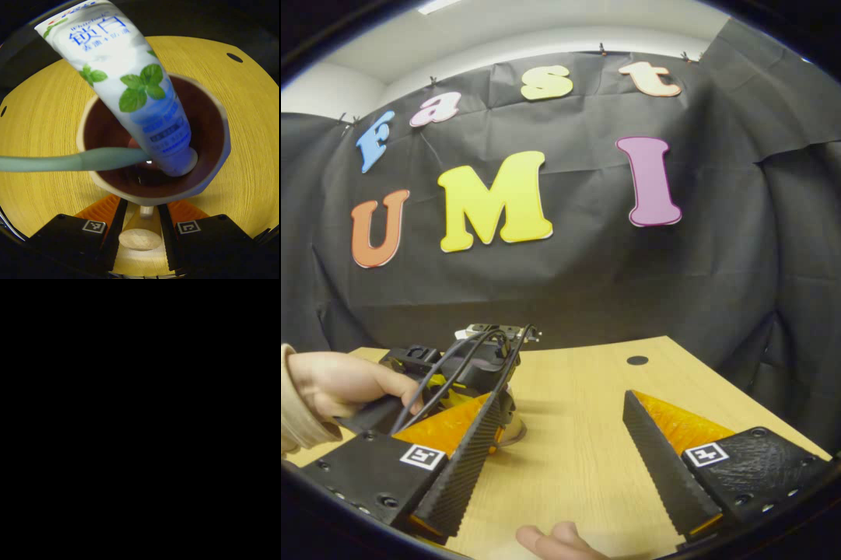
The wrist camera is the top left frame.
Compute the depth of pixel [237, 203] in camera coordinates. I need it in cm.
Roughly 10.9 cm
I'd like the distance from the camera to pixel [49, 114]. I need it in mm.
Roughly 175 mm
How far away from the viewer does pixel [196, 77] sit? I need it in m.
Roughly 0.171 m
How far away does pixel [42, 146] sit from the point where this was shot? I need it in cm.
Roughly 15.9 cm
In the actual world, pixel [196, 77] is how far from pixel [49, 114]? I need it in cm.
Roughly 26.6 cm
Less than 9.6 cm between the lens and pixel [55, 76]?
No
